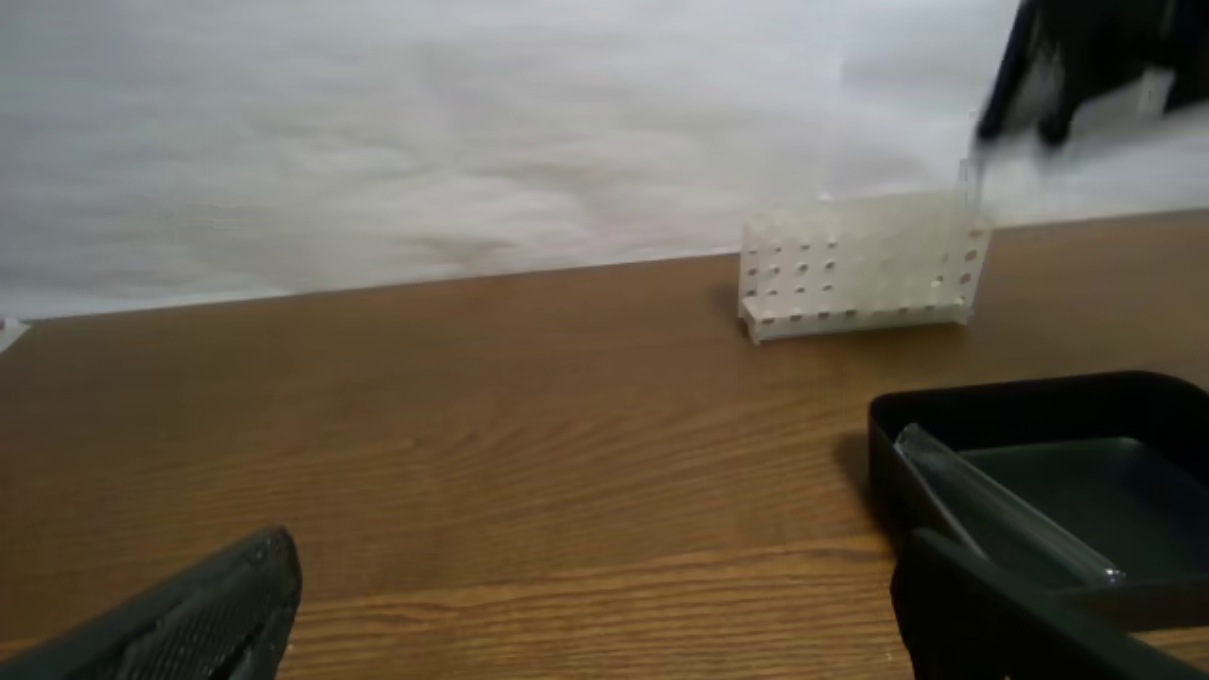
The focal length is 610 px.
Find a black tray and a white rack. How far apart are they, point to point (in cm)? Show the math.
Black tray: at (1115, 480), depth ≈ 33.5 cm
White rack: at (862, 263), depth ≈ 46.3 cm
Difference in the image plane ≈ 16.0 cm
Depth difference = 46.3 - 33.5 = 12.8 cm
Distance = √(difference in the image plane² + depth difference²) = √(16.0² + 12.8²) = 20.5 cm
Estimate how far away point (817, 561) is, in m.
0.304
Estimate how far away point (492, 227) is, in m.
0.612
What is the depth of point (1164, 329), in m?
0.464
